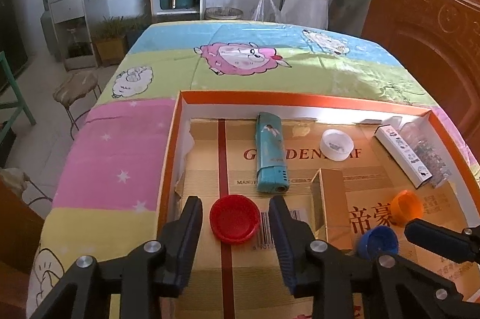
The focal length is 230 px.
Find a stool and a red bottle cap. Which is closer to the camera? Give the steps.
Stool: at (79, 83), depth ≈ 89.0 cm
Red bottle cap: at (234, 215), depth ≈ 13.9 cm
Compare the depths: 13.9 < 89.0
Closer to the camera: red bottle cap
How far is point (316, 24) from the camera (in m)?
1.146
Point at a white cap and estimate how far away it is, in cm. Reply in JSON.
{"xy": [337, 145], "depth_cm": 18.9}
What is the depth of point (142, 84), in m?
0.254
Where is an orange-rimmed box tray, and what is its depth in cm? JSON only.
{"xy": [236, 315], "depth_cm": 10.6}
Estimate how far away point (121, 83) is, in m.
0.255
